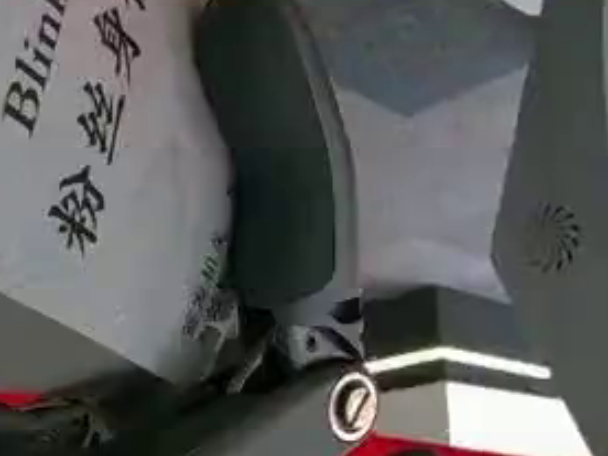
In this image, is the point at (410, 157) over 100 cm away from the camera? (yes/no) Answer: Yes.
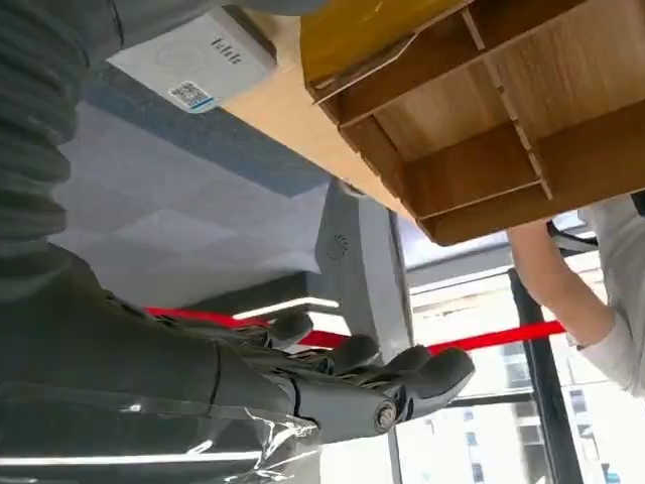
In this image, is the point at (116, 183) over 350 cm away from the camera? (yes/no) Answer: No.
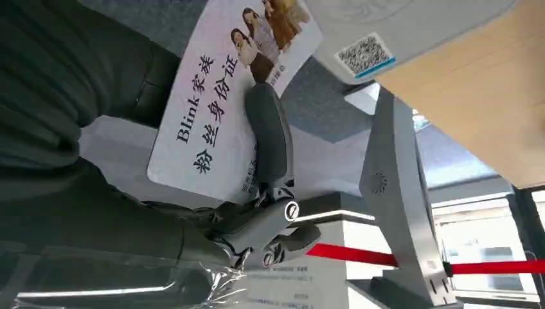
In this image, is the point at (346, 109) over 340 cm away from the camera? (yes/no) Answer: No.
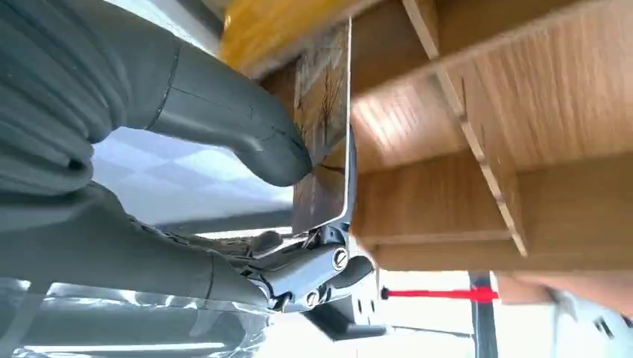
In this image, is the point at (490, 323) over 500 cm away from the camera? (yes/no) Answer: No.
